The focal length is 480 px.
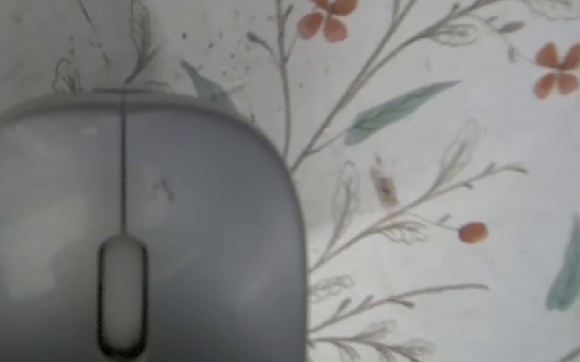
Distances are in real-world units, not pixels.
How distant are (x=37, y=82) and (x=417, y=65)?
90 mm

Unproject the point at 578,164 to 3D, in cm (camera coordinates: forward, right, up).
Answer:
(15.7, 7.1, 0.6)

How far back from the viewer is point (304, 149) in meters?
0.12

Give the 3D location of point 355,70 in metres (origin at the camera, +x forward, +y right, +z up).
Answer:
(0.122, 0.014, 0.025)

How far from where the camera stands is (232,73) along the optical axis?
0.358 ft

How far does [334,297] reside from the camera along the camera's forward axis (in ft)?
0.45

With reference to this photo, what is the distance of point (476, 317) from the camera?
0.521ft

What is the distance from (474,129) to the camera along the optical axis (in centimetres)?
14.0

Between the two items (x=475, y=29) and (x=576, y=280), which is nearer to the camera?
(x=475, y=29)

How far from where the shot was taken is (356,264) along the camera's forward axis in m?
0.14

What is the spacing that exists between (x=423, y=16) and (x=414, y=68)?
0.45 inches

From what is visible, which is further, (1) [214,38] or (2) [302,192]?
(2) [302,192]

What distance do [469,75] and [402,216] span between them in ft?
0.12

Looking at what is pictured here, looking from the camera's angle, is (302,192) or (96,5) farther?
(302,192)

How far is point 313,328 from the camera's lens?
5.42 inches

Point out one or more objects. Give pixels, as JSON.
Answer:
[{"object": "pale mouse", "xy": [120, 262]}]

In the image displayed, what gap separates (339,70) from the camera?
0.12m

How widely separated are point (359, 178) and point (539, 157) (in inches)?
1.96
